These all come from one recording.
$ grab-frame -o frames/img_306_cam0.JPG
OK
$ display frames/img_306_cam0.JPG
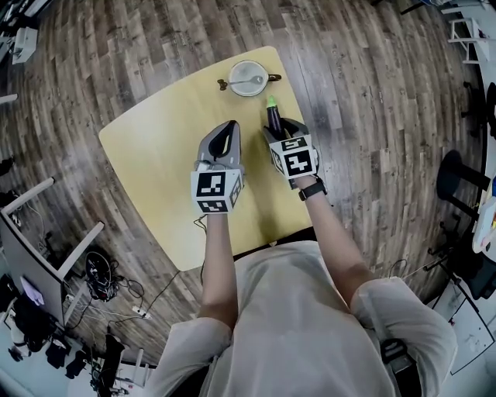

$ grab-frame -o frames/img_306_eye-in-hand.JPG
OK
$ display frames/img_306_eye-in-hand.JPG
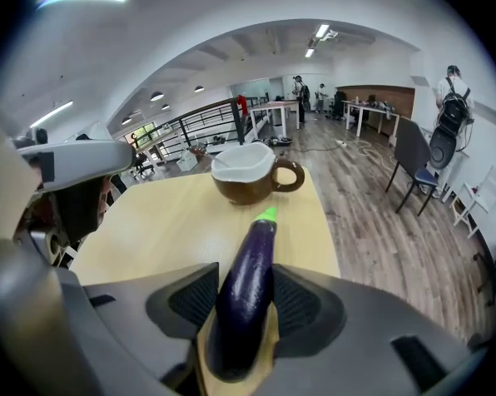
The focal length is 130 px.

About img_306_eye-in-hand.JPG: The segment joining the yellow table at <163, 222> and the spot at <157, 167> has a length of 2.6 m.
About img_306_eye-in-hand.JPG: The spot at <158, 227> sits 0.2 m from the camera.
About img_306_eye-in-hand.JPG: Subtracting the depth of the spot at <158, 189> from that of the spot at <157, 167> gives 1.8 m.
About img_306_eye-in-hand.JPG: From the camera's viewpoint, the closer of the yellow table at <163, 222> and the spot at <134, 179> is the yellow table at <163, 222>.
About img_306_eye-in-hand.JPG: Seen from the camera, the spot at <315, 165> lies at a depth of 1.6 m.
